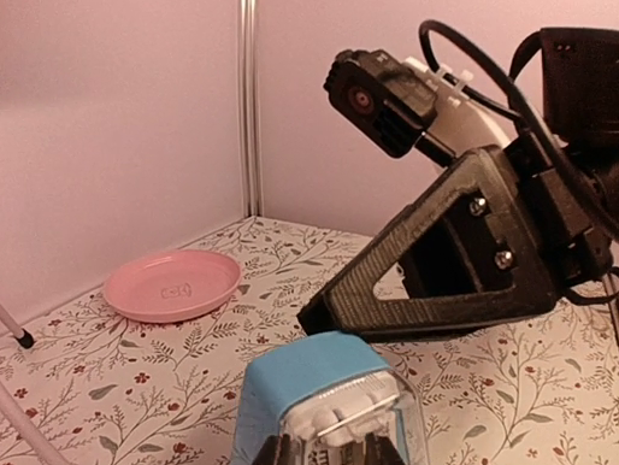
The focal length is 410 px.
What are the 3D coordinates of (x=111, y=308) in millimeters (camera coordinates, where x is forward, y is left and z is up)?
(515, 273, -103)

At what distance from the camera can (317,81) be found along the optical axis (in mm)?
773

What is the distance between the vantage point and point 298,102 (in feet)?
2.657

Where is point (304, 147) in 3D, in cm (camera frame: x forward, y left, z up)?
(83.3, 1.2, 17.4)

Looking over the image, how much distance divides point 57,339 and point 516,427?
0.521m

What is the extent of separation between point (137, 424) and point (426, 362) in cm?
29.5

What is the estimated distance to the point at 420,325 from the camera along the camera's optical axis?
12.5 cm

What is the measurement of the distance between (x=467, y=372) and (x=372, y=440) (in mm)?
350

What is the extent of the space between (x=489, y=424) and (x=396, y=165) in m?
0.519

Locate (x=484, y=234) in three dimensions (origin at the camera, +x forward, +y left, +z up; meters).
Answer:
(0.133, -0.060, 0.000)

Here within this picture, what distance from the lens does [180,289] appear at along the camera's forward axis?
1.838 ft

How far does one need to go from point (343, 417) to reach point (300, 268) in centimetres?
54.1

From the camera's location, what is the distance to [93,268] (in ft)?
1.943

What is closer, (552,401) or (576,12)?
(552,401)

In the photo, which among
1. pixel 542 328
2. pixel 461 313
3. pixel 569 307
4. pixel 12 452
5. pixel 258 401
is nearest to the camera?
pixel 258 401

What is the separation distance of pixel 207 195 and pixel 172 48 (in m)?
0.296

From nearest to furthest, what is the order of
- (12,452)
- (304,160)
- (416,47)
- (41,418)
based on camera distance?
(12,452) < (41,418) < (416,47) < (304,160)

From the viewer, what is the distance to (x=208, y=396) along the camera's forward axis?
364mm

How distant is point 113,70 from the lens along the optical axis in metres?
0.565

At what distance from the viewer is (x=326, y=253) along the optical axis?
0.692m

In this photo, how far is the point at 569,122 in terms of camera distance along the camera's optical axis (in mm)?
168

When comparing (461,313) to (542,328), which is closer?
(461,313)

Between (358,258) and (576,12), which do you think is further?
(576,12)
